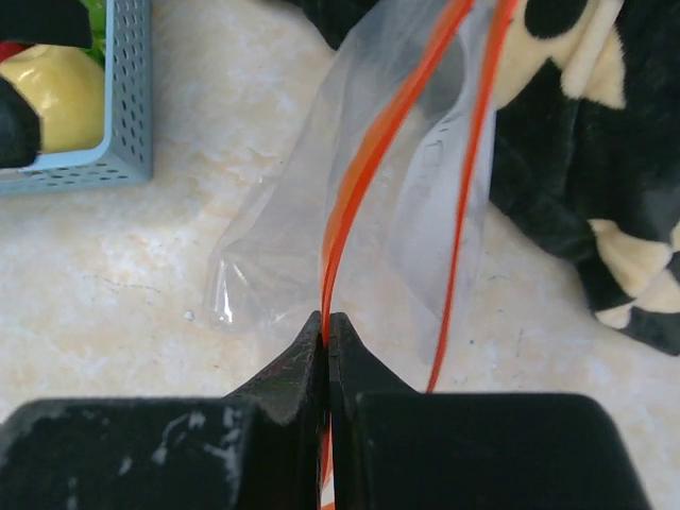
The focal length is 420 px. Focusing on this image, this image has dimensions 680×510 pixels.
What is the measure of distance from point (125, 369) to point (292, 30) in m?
0.34

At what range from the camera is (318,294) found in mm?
346

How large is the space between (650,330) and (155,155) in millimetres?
437

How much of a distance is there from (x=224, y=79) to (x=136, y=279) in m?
0.20

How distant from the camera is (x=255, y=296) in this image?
34.7cm

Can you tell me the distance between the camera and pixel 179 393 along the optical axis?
13.18 inches

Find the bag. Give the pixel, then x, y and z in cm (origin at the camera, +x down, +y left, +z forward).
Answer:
(288, 235), at (-2.0, 4.4, 35.5)

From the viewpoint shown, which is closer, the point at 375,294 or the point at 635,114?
the point at 635,114

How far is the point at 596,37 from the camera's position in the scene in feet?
0.74

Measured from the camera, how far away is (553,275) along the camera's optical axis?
34.8 centimetres

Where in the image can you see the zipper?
[367, 171]

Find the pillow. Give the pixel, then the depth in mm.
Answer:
(595, 159), 255 mm

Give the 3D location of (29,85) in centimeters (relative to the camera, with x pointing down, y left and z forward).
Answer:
(-11.3, 20.3, 26.9)

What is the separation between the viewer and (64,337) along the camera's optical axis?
0.34 meters

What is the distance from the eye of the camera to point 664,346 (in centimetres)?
32.6

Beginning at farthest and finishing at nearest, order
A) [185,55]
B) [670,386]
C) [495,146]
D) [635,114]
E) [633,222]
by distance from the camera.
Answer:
[185,55], [670,386], [495,146], [633,222], [635,114]

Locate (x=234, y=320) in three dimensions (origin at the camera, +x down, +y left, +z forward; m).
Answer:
(0.051, 0.087, 0.344)

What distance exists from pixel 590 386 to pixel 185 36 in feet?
1.54

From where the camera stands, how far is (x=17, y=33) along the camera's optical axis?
123 millimetres
